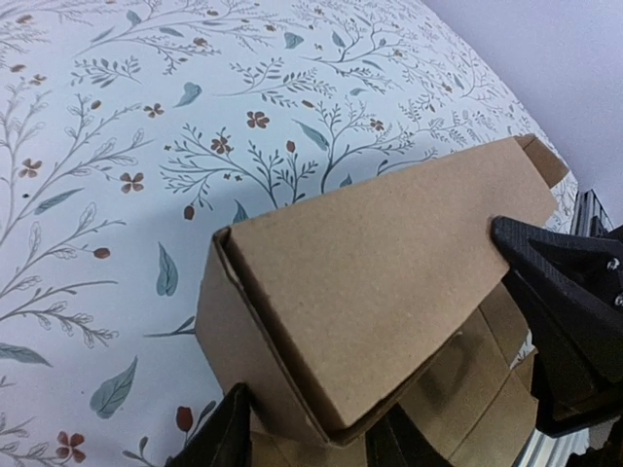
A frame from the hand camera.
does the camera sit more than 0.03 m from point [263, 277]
Yep.
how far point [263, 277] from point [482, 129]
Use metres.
0.384 m.
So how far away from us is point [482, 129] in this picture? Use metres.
0.355 m.
